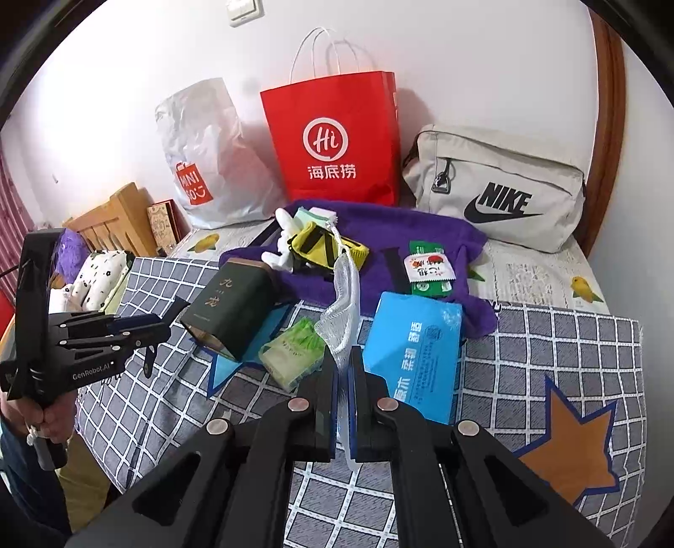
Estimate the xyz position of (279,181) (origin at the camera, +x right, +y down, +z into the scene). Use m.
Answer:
(-0.142, -0.235, 0.537)

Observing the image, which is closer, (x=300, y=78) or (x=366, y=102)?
(x=366, y=102)

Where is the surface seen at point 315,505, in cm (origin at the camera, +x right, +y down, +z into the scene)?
(-2.4, 20.0, 17.5)

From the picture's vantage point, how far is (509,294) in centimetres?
31.9

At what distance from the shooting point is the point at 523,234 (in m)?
0.361

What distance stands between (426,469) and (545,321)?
32.1cm

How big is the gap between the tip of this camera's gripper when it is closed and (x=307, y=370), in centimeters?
14.8

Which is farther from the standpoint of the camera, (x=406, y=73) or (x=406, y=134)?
(x=406, y=134)

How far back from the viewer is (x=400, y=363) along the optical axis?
0.691 ft

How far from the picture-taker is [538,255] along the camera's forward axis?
0.364 meters

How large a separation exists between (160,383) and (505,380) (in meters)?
0.431

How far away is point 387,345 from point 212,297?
0.712ft

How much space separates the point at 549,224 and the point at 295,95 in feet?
1.620

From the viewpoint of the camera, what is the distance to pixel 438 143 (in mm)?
376

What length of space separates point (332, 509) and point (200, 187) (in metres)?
0.559

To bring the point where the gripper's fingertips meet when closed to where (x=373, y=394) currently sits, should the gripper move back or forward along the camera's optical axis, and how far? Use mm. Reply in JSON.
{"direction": "back", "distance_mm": 48}

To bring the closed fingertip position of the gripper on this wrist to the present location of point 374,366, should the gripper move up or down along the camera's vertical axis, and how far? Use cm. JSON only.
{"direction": "down", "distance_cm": 3.2}

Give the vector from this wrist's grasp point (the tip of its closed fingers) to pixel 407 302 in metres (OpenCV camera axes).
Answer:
(0.065, -0.021, 0.128)

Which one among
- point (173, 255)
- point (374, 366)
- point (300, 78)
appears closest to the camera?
point (374, 366)

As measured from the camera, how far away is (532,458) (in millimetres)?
160

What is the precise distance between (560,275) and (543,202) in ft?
0.415

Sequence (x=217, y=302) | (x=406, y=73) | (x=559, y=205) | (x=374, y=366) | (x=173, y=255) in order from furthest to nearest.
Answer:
(x=173, y=255)
(x=406, y=73)
(x=559, y=205)
(x=217, y=302)
(x=374, y=366)

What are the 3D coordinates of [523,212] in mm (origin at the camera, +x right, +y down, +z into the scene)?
(302, -124, 342)

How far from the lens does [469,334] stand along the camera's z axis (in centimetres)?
27.4

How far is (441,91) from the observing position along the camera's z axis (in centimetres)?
38.5

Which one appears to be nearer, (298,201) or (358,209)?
(358,209)

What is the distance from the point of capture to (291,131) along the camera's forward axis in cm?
41.4
